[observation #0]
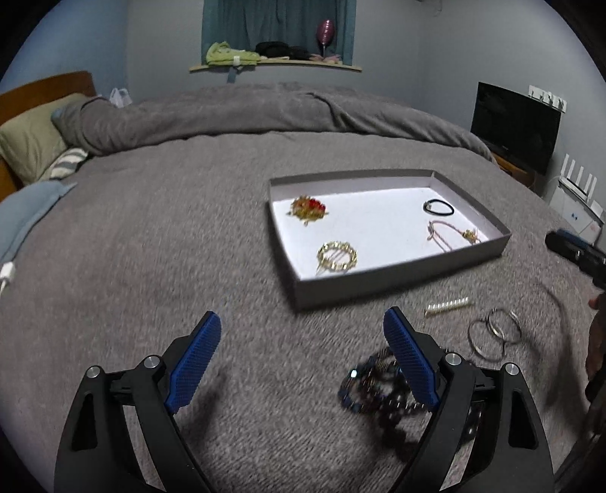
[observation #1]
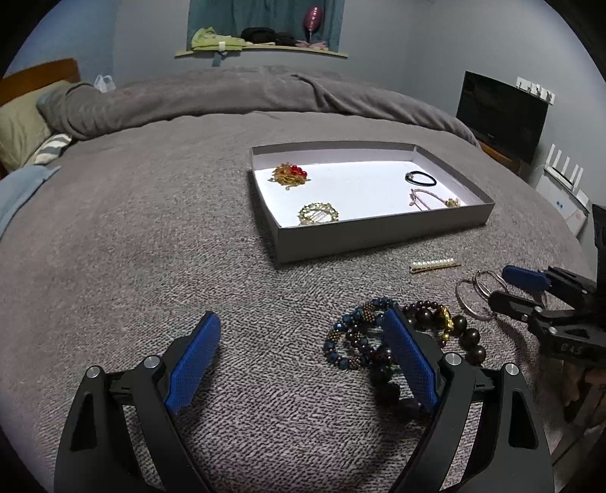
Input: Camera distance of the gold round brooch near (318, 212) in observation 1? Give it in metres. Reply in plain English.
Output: Roughly 0.235 m.
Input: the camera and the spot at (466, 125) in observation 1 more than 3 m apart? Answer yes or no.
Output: No
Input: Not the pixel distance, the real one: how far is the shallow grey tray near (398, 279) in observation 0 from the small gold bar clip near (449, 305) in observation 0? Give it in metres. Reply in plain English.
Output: About 0.058 m, straight-line.
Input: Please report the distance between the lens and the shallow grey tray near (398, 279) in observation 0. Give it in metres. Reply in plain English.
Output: Approximately 0.187 m.
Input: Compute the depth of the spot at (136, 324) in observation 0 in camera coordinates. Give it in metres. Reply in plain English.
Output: 0.159 m.
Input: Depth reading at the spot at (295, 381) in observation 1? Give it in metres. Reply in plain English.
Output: 0.114 m, roughly.
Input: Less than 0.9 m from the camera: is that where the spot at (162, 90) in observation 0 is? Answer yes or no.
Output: No
